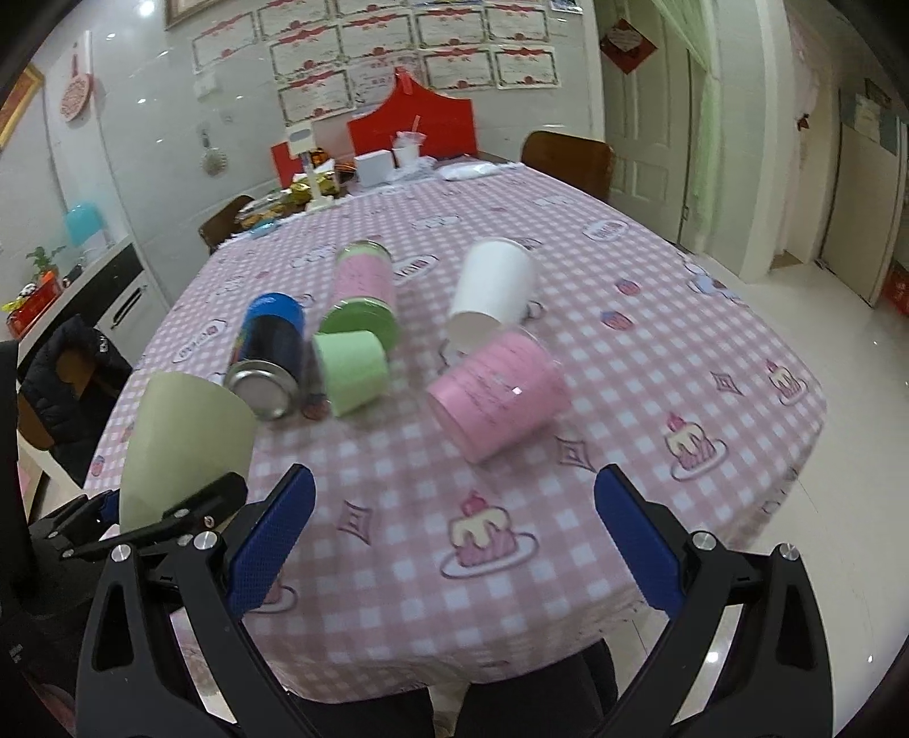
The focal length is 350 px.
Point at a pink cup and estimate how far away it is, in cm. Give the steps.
Pixel: (509, 385)
Edge pixels: (471, 353), (527, 433)
Span in pixels = sqrt((527 - 471)^2 + (433 - 353)^2) = 98 px
Physical span ≈ 5.7 cm
Depth = focal length * physical span / span in pixels = 350 * 5.7 / 98 = 20.4 cm
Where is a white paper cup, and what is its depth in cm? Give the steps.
Pixel: (497, 282)
Edge pixels: (457, 287), (525, 306)
Span in pixels = sqrt((525 - 457)^2 + (306 - 287)^2) = 71 px
Physical span ≈ 5.6 cm
Depth = focal length * physical span / span in pixels = 350 * 5.6 / 71 = 27.6 cm
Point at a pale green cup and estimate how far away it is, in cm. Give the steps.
Pixel: (351, 360)
Edge pixels: (344, 333), (363, 404)
Span in pixels = sqrt((363 - 344)^2 + (404 - 333)^2) = 73 px
Physical span ≈ 5.3 cm
Depth = focal length * physical span / span in pixels = 350 * 5.3 / 73 = 25.4 cm
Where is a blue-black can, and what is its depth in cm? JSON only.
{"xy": [266, 362], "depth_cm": 23.2}
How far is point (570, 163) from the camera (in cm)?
77.8
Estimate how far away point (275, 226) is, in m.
0.704
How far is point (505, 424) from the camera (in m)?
0.189
